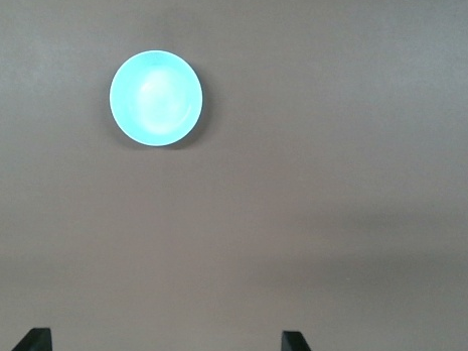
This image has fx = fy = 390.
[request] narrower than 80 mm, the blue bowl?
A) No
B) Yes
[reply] A
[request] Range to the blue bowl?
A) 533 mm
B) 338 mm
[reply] A
